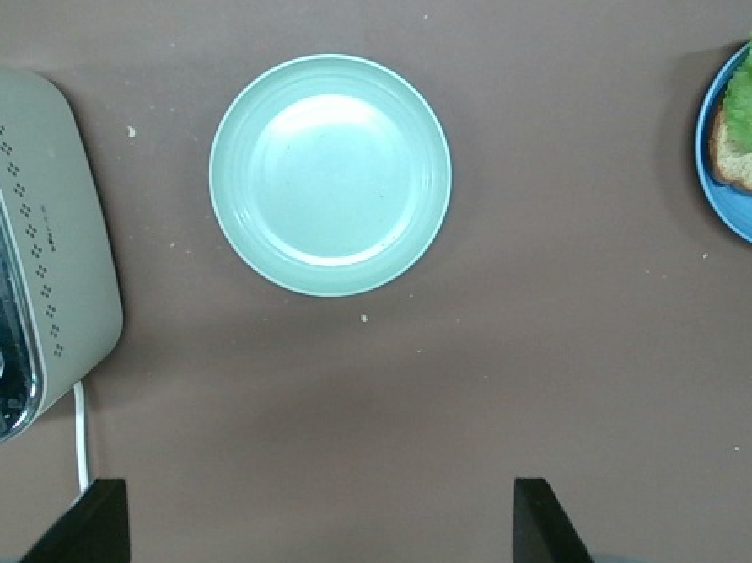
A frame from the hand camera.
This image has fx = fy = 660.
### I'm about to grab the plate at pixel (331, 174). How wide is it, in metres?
about 0.199 m

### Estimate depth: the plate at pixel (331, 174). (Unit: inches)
about 21.8 in

